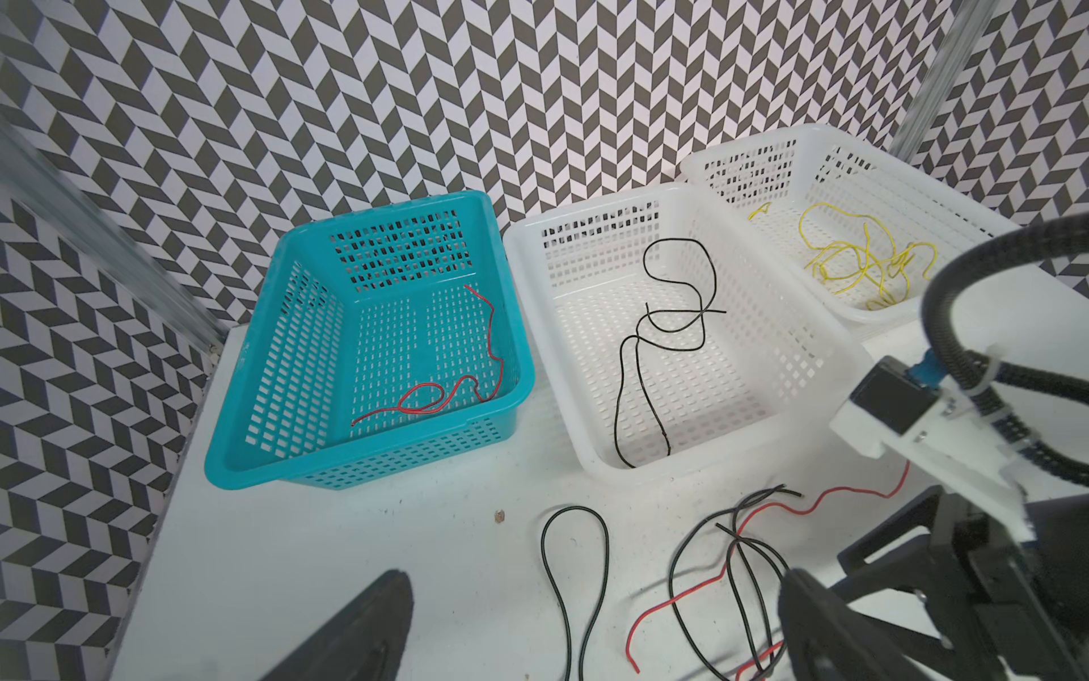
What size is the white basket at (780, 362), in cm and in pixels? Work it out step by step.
True size ≈ 26.3 cm
Edges: (546, 371), (796, 280)
Size in the image = √((796 - 546)² + (371 - 280)²) = 266 px
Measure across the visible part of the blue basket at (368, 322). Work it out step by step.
True size ≈ 26.9 cm
Edges: (232, 379), (518, 309)
Size in the image = √((518 - 232)² + (379 - 309)²) = 294 px
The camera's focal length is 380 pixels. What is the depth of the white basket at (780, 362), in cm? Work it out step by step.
Depth = focal length · true size / size in the image = 380 · 26.3 / 266 = 37.6 cm
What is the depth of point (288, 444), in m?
0.368
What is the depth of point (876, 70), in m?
0.619
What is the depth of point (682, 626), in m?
0.311
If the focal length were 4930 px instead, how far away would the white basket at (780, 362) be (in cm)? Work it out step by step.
Depth = focal length · true size / size in the image = 4930 · 26.3 / 266 = 487.4 cm
